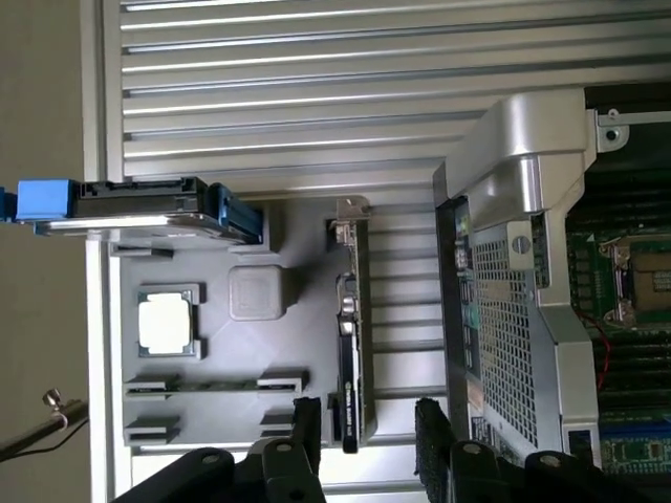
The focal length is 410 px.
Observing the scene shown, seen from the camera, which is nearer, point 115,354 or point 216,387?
point 216,387

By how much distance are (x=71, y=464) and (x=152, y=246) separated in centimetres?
131.5

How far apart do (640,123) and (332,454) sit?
12.61 inches

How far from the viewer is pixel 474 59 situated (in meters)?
0.368

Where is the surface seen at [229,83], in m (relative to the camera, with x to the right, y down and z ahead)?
(-0.096, -0.158, 0.374)

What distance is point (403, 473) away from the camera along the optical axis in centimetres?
35.2

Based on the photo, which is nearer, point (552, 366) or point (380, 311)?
point (552, 366)

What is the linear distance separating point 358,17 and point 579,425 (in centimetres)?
36.1

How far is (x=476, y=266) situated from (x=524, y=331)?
3.22 inches

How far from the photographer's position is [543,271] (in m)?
0.203

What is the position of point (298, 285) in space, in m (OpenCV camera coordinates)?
(-0.031, 0.025, 0.358)

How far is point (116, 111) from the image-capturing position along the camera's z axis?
1.232 feet

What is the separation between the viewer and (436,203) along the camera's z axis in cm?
34.1

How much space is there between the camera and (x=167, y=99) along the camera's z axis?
375mm

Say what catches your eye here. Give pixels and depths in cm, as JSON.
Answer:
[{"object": "processor chip", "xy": [168, 322], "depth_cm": 34.4}, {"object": "blue-railed hard drive", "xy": [136, 201], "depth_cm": 21.2}, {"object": "open computer case", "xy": [515, 314], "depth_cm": 22.9}, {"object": "grey tray", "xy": [210, 361], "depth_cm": 35.6}, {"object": "gpu", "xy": [349, 356], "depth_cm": 27.6}]

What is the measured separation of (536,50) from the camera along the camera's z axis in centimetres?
36.6

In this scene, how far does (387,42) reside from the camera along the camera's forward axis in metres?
0.371

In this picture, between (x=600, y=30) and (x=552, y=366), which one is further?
(x=600, y=30)
